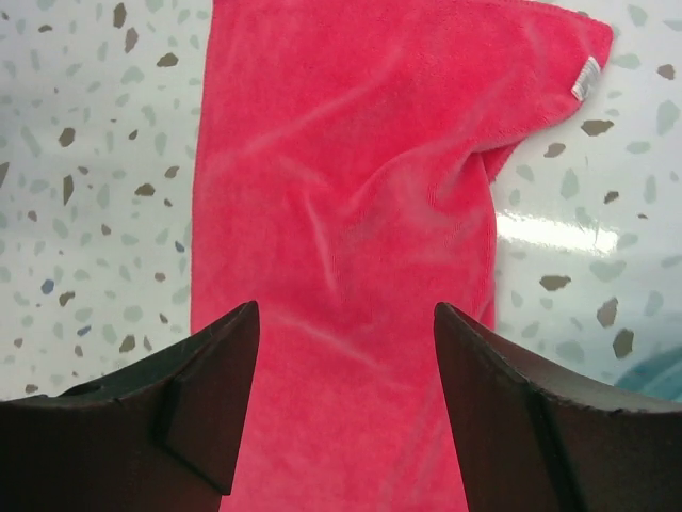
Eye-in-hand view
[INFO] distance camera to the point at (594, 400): 7 centimetres
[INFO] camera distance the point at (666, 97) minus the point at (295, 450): -6 centimetres
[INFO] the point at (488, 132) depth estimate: 28 centimetres
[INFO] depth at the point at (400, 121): 30 centimetres
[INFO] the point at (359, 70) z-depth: 31 centimetres
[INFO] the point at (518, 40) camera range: 28 centimetres
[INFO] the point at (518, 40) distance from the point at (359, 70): 11 centimetres
